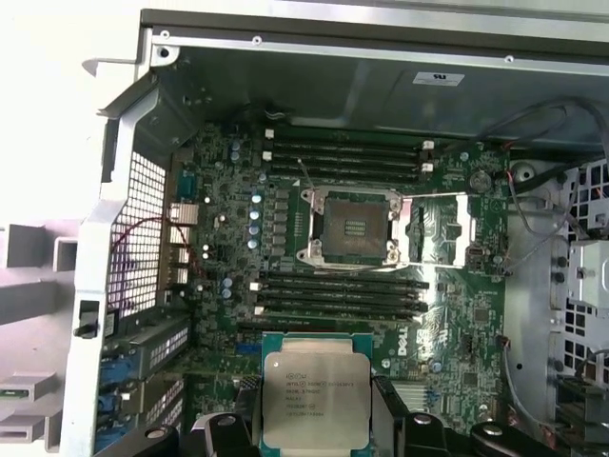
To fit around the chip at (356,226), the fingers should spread 2.3 in.
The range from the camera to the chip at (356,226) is 13.6 in.
